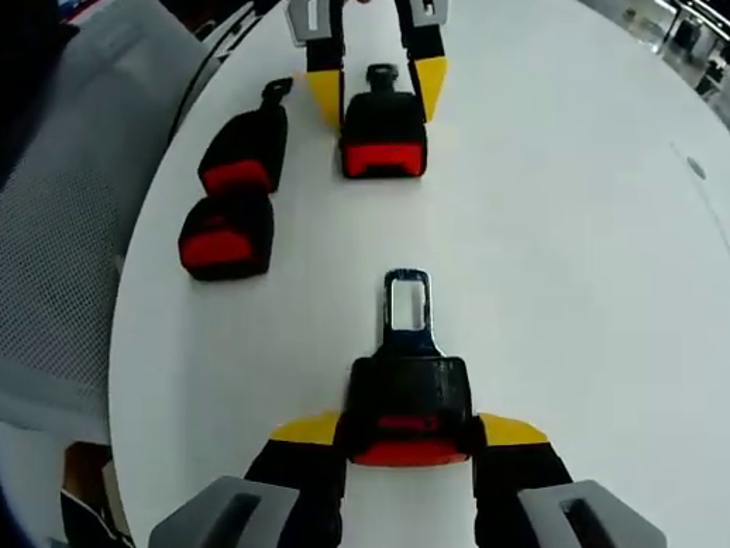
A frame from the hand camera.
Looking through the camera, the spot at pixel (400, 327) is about 6 inches away.
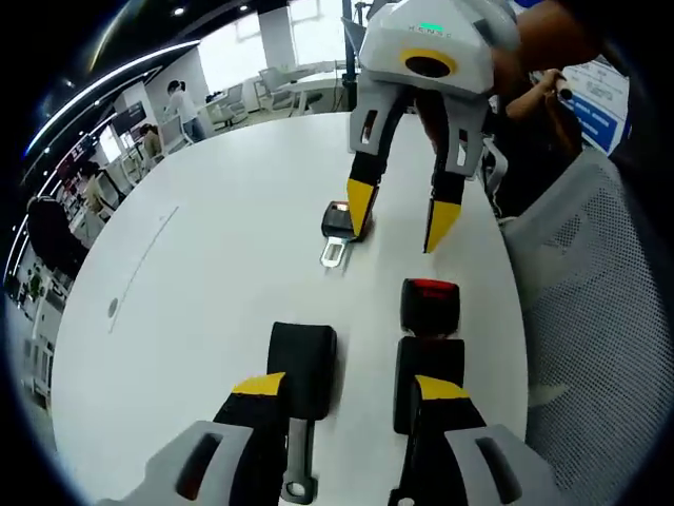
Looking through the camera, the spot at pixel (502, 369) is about 6 inches away.
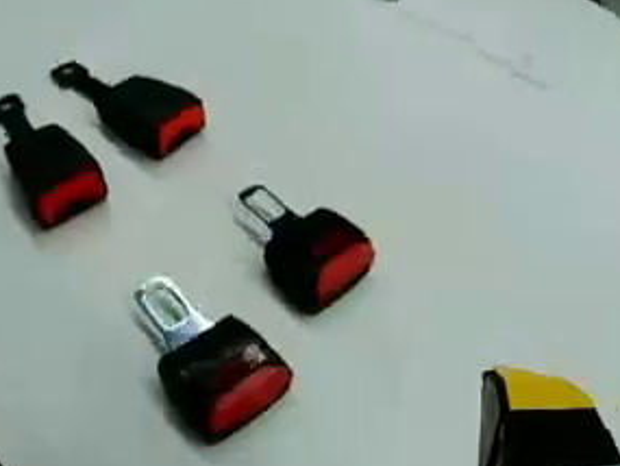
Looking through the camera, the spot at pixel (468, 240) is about 14 inches away.
